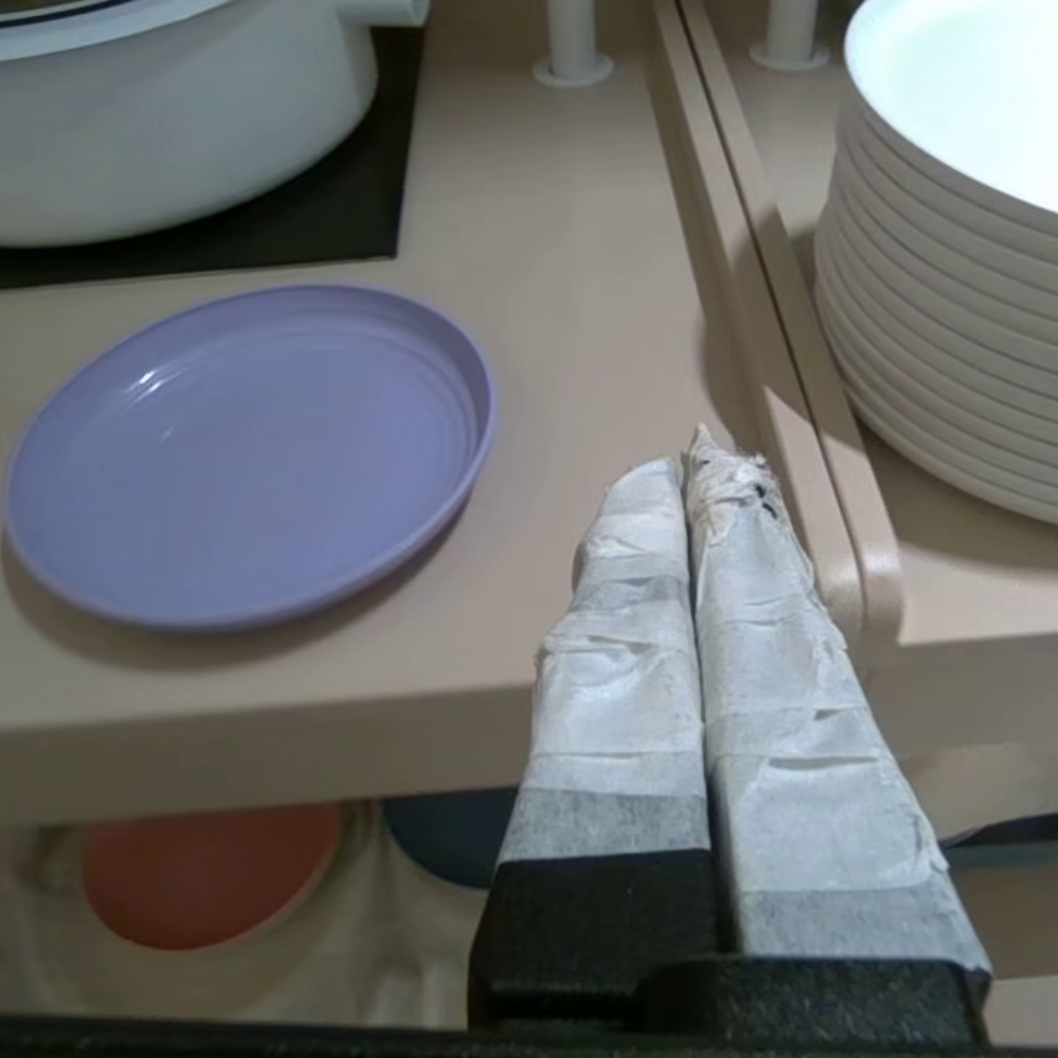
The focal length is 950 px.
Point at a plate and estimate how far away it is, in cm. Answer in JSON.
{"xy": [246, 465], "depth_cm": 39.7}
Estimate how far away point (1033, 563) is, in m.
0.344
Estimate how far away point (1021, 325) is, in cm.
29.5
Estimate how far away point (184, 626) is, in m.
0.331
